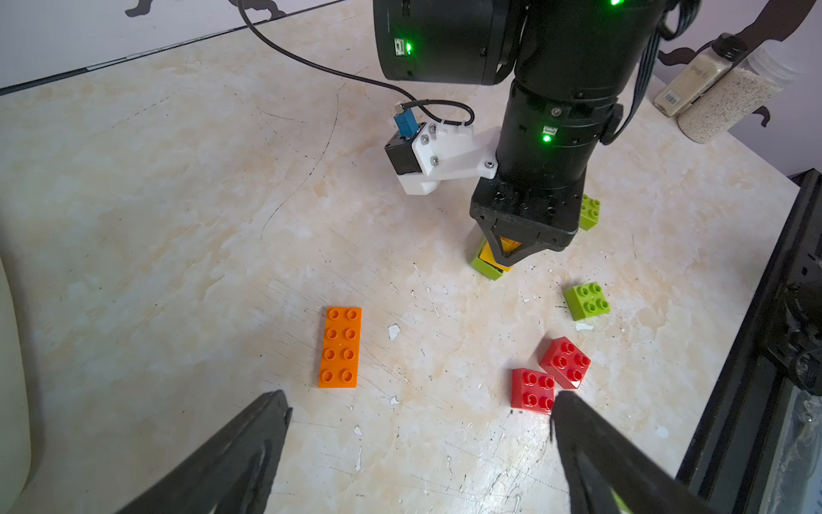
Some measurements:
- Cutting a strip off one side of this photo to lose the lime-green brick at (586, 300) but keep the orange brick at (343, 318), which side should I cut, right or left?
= right
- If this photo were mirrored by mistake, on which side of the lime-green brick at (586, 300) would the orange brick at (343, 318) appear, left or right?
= right
